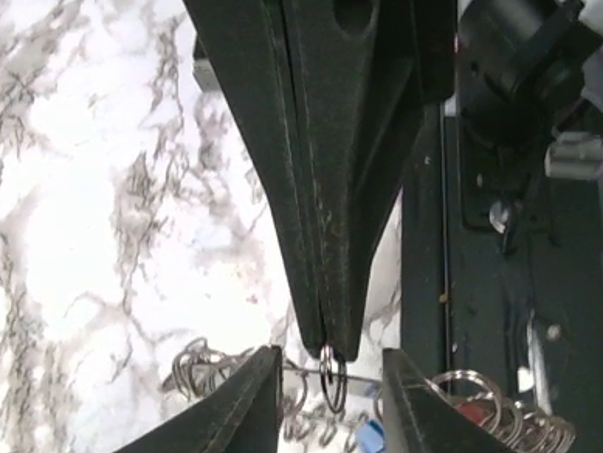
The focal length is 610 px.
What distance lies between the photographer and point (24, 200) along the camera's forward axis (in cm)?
48.2

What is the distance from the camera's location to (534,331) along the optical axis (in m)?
0.430

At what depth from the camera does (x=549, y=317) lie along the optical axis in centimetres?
43.5

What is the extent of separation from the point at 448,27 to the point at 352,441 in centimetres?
30.8

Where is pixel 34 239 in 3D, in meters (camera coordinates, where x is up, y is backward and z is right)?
(-0.011, -0.467, -0.196)

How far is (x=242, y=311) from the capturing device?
44.0 cm

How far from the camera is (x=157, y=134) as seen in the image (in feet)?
1.677

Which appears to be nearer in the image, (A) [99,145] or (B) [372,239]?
(B) [372,239]

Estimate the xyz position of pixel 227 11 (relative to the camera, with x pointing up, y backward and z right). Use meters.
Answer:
(0.043, -0.128, -0.015)

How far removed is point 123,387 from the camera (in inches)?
16.33

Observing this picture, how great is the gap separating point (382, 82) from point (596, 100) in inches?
17.73

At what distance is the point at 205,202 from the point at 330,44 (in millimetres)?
365

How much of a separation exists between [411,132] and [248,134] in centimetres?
6.1

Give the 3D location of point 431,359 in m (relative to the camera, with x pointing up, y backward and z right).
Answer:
(-0.096, -0.427, 0.094)

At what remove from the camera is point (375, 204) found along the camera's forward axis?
167 millimetres

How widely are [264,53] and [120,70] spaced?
0.446 meters

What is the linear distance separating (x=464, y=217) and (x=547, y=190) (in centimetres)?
7.6

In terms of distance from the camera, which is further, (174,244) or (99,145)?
(99,145)

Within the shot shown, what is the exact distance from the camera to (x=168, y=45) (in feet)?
1.822

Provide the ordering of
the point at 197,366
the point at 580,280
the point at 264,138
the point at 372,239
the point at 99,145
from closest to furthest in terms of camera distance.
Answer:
the point at 264,138 → the point at 372,239 → the point at 197,366 → the point at 580,280 → the point at 99,145

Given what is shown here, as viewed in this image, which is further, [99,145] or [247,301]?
[99,145]

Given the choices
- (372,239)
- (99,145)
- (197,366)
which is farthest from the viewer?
(99,145)

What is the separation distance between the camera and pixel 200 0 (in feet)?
0.421
